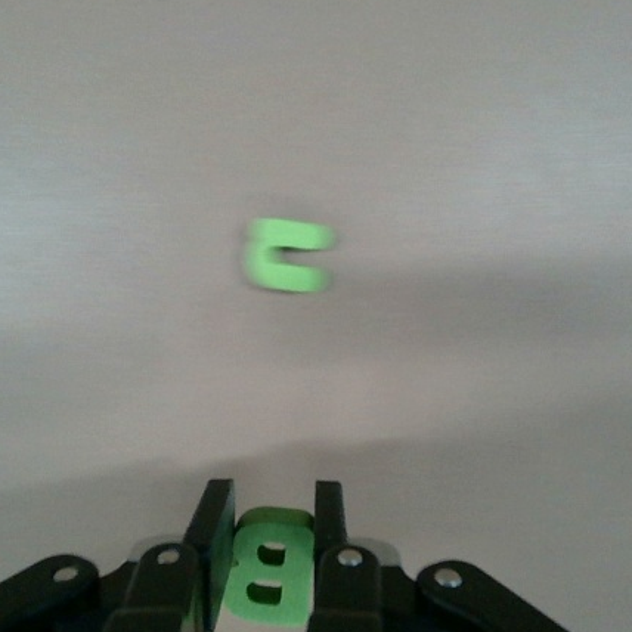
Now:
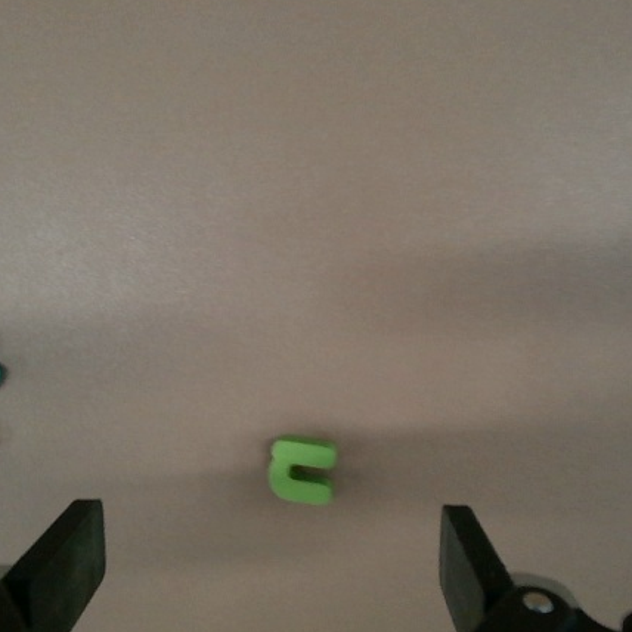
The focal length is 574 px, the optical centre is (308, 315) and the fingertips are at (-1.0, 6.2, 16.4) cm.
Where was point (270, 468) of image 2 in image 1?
[249, 253]
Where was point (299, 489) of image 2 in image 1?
[282, 274]
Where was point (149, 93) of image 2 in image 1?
out of view
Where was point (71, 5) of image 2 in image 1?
out of view
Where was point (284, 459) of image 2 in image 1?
[267, 243]
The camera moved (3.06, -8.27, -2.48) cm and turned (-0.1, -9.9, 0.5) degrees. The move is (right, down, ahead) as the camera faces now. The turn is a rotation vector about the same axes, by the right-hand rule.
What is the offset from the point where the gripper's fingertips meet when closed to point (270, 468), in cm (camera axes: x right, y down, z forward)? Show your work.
In image 1: (249, 253)
Lens distortion: small
Corrected for the turn = (249, 253) rotated by (0.1, 9.9, -0.5) degrees = (348, 252)
Parallax in y = 252 - 468 = -216 px
Pixels from centre = 252 - 315 = -63 px
Depth = (focal length × move down - pixels from centre × move ahead) / parallax = (574 × (-8.27) - (-63) × (-2.48)) / (-216) = (-4746.98 - 156.24) / (-216) = -4903.22 / (-216) = 22.7 cm
Right of the camera = (x - centre x) × depth / focal length = (270 - 308) × 22.7 / 574 = -1.5 cm
Down from the camera = (y - centre y) × depth / focal length = (468 - 315) × 22.7 / 574 = 6.1 cm
From the fingertips = (right, down, depth) - fingertips = (-1.5, 6.1, 22.7) - (-1.0, 6.2, 16.4) = (-0.5, -0.1, 6.3) cm
Would the fingertips close on that exact spot? no
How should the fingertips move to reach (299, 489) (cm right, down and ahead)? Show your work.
In image 1: (282, 274)
Lens distortion: small
Corrected for the turn = (282, 274) rotated by (0.1, 9.9, -0.5) degrees = (381, 272)
Parallax in y = 272 - 489 = -217 px
Pixels from centre = 272 - 315 = -43 px
Depth = (focal length × move down - pixels from centre × move ahead) / parallax = (574 × (-8.27) - (-43) × (-2.48)) / (-217) = (-4746.98 - 106.64) / (-217) = -4853.62 / (-217) = 22.4 cm
Right of the camera = (x - centre x) × depth / focal length = (299 - 308) × 22.4 / 574 = -0.4 cm
Down from the camera = (y - centre y) × depth / focal length = (489 - 315) × 22.4 / 574 = 6.8 cm
From the fingertips = (right, down, depth) - fingertips = (-0.4, 6.8, 22.4) - (-1.0, 6.2, 16.4) = (0.6, 0.6, 6.0) cm
Would the fingertips close on that exact spot? no
